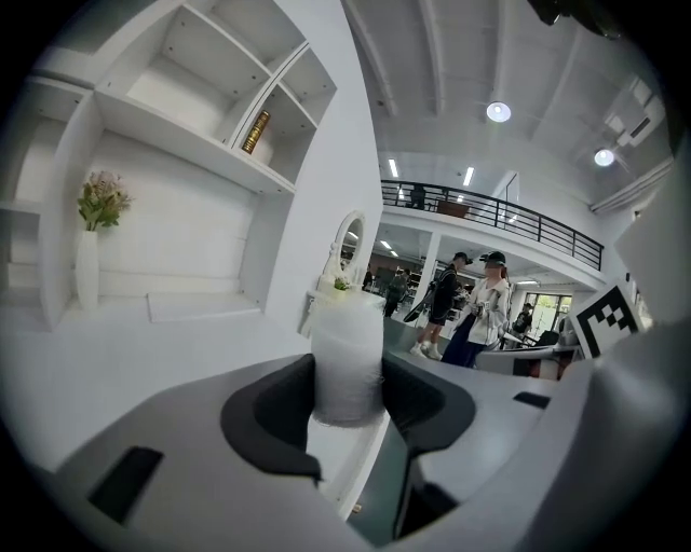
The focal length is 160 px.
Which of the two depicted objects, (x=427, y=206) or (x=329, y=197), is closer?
(x=329, y=197)

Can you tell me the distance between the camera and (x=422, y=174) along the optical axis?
4.670 m

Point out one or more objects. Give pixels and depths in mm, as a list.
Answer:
- white bottle [347, 350]: 96 mm

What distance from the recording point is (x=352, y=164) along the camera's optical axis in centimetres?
125.6

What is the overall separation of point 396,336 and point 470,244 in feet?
8.756

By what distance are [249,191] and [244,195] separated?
1.35 inches

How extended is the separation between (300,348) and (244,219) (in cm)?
61.5

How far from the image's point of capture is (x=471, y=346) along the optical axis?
126.5cm

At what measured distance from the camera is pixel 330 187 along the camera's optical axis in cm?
111.1

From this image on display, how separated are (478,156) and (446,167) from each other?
1.063 meters

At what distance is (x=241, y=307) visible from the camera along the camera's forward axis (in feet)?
1.877

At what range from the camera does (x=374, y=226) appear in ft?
7.118

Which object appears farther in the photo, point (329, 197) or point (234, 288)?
point (329, 197)

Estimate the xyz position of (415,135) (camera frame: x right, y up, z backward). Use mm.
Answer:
(1894, 3854, -3405)

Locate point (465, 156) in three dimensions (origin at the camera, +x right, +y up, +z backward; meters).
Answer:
(3.388, 3.381, -3.343)

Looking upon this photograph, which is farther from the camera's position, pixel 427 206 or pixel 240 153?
pixel 427 206

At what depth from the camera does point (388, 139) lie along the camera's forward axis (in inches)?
151.60

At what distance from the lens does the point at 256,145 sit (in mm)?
561
